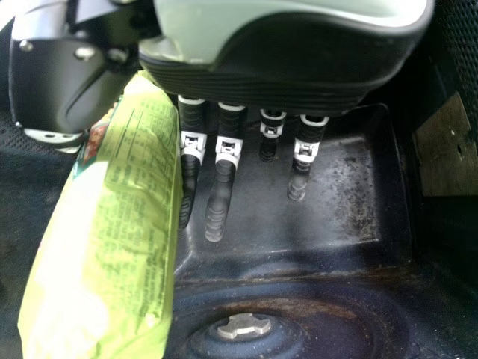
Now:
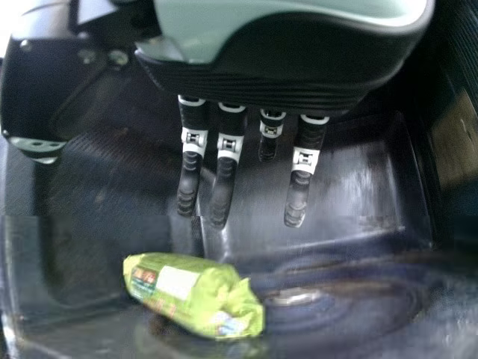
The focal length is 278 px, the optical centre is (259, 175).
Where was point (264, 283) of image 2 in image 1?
[224, 292]
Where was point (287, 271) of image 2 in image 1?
[252, 278]
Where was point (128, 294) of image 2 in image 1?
hidden
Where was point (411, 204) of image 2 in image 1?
[392, 210]
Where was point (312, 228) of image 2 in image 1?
[282, 231]
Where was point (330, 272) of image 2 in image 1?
[296, 285]
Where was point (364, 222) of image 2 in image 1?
[338, 227]
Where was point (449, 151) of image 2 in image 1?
[435, 163]
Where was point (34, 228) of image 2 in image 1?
out of view
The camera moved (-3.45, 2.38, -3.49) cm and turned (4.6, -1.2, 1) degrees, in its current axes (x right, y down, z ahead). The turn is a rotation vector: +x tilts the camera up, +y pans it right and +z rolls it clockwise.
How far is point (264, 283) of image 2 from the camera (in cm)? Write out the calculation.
In image 1: (224, 292)
Lens distortion: too large to triangulate
Depth by eye ≈ 31.3 cm
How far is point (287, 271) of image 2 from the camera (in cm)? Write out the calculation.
In image 1: (252, 278)
Lens distortion: small
Corrected for the turn = (252, 278) rotated by (-4.6, 1.2, -1) degrees = (260, 304)
Disparity in y = 304 − 271 = 33 px
Pixels from centre = 304 − 175 = 129 px
Depth = (focal length × move down − pixels from centre × move ahead) ÷ disparity = (278 × 2.38 − 129 × (-3.49)) ÷ 33 = (661.64 − (-450.21)) ÷ 33 = 1111.85 ÷ 33 = 33.7 cm
